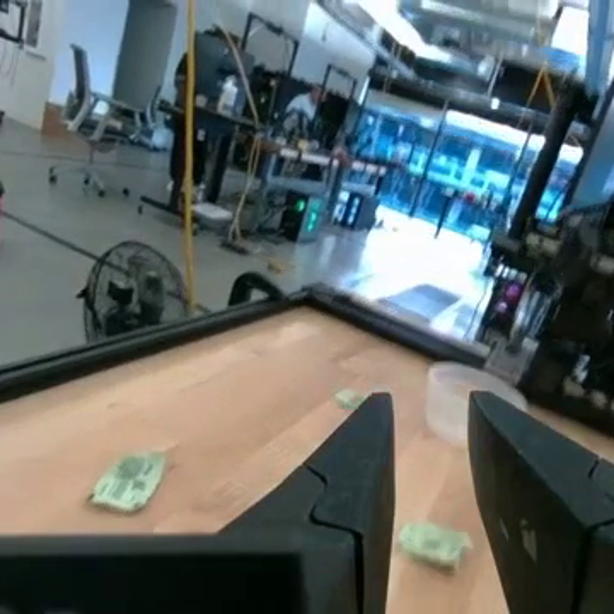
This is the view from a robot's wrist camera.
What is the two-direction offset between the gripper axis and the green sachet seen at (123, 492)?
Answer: 17.3 cm to the left and 17.3 cm down
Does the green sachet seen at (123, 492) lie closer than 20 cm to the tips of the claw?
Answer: Nope
